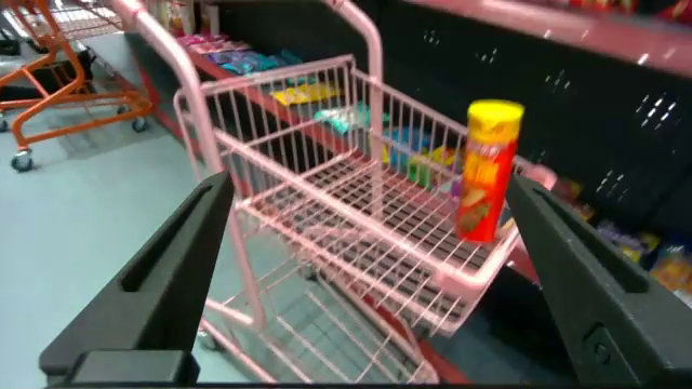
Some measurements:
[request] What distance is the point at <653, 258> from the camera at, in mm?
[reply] 694 mm
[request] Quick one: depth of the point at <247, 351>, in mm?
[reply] 941 mm
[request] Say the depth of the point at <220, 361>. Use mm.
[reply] 958 mm
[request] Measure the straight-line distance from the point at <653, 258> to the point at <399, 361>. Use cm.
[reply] 62.4 cm
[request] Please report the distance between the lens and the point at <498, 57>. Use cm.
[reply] 88.6 cm
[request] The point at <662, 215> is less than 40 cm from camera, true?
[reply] No
